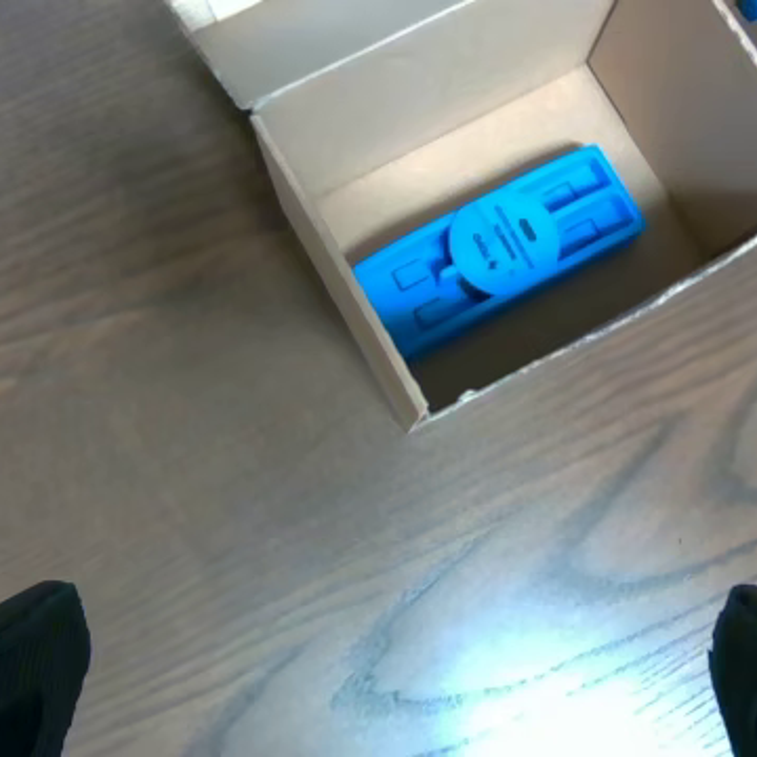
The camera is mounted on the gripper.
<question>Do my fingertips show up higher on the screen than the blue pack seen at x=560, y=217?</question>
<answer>no</answer>
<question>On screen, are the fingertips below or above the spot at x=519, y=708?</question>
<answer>above</answer>
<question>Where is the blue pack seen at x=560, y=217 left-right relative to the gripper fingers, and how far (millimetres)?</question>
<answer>right by 83 mm</answer>
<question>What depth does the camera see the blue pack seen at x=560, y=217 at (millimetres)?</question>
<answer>339 mm</answer>
